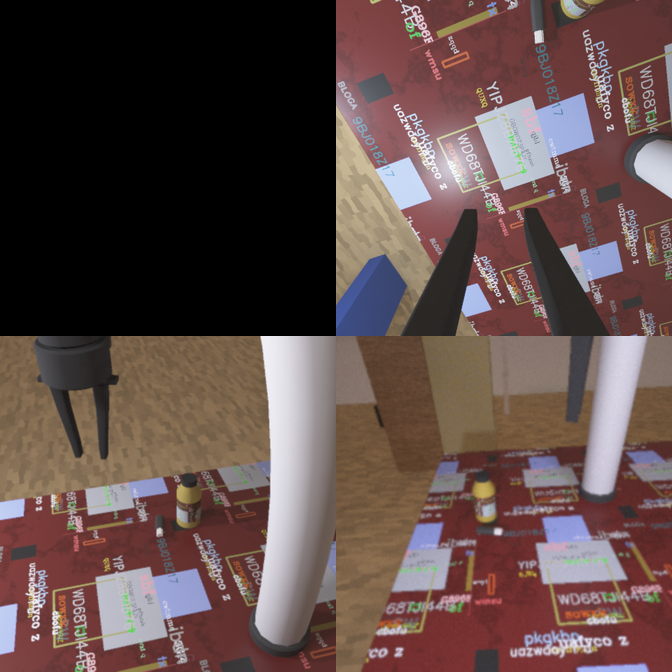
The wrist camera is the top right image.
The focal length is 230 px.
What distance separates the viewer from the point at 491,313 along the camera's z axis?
1.751ft

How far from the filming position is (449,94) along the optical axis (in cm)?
35.8

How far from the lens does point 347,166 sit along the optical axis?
1194 mm

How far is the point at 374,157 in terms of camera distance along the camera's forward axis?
0.391 m

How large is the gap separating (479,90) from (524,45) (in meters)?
0.094

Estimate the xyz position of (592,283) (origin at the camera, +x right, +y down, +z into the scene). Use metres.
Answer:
(0.200, 0.260, 0.508)

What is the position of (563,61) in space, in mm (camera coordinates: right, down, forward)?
(91, -163, 346)

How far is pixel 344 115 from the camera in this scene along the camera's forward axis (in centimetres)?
36.5

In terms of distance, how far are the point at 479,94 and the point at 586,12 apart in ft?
0.605

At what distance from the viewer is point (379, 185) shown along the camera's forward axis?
1.237 m

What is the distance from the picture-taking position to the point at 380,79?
0.348 metres

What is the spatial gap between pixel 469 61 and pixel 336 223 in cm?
141.8

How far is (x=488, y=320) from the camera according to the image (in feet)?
1.774

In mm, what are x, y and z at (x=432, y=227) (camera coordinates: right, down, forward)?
(-139, 116, 444)

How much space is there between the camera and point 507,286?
0.505m
